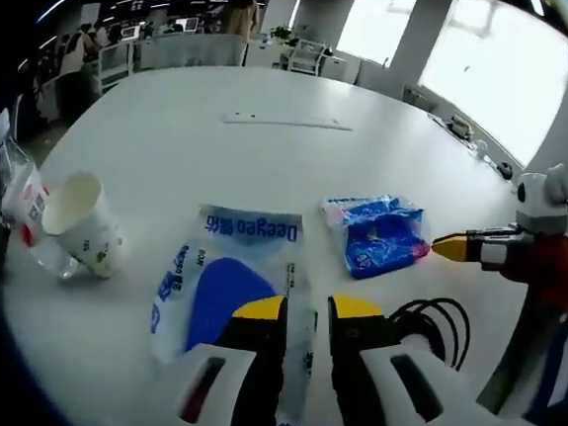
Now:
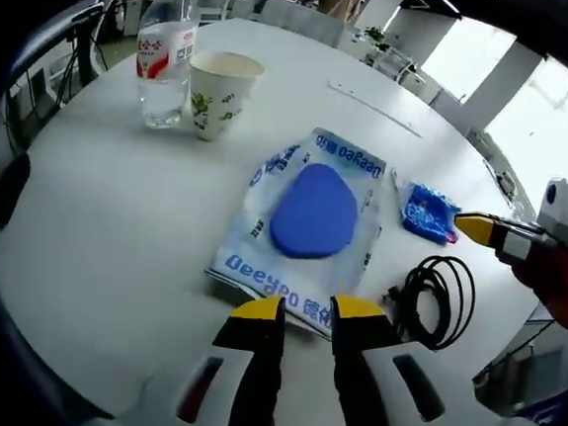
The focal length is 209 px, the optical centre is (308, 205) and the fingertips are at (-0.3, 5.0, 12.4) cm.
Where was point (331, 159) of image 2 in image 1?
[230, 244]
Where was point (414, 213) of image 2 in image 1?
[362, 253]
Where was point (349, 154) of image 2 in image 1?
[249, 227]
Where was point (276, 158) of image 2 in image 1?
[167, 278]
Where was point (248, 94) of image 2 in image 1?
[102, 227]
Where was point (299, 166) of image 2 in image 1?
[197, 273]
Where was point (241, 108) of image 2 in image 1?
[107, 241]
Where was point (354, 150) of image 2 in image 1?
[253, 219]
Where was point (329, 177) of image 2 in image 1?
[233, 272]
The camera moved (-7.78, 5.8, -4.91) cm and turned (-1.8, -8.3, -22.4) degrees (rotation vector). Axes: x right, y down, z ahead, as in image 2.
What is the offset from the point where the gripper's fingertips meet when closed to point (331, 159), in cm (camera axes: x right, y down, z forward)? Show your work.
Match in image 1: (230, 244)
Lens distortion: small
With the camera's turn undone = (230, 244) rotated by (1.8, 8.3, 22.4) degrees = (255, 210)
Disparity in x = 255 - 331 = -76 px
Pixels from centre = 255 - 308 = -53 px
Depth = (focal length × move right - pixels from centre × move ahead) / disparity = (209 × (-7.78) - (-53) × (-4.91)) / (-76) = (-1626.02 - 260.23) / (-76) = -1886.25 / (-76) = 24.8 cm
Right of the camera = (x - centre x) × depth / focal length = (331 - 308) × 24.8 / 209 = 2.7 cm
Down from the camera = (y - centre y) × depth / focal length = (159 - 205) × 24.8 / 209 = -5.5 cm
From the fingertips = (right, down, depth) - fingertips = (2.7, -5.5, 24.8) - (-0.3, 5.0, 12.4) = (3.0, -10.5, 12.4) cm
Between the fingers? no
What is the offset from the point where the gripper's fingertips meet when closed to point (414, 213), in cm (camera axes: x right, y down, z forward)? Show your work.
Match in image 1: (362, 253)
Lens distortion: small
With the camera's turn undone = (362, 253) rotated by (1.8, 8.3, 22.4) degrees = (372, 272)
Disparity in y = 272 - 213 = 59 px
Pixels from centre = 272 - 205 = 67 px
Depth = (focal length × move down - pixels from centre × move ahead) / disparity = (209 × 5.8 - 67 × (-4.91)) / 59 = (1212.2 - (-328.97)) / 59 = 1541.17 / 59 = 26.1 cm
Right of the camera ≈ 14.5 cm
Down from the camera ≈ 1.0 cm
From the fingertips = (right, down, depth) - fingertips = (14.5, 1.0, 26.1) - (-0.3, 5.0, 12.4) = (14.8, -4.0, 13.7) cm
Between the fingers? no
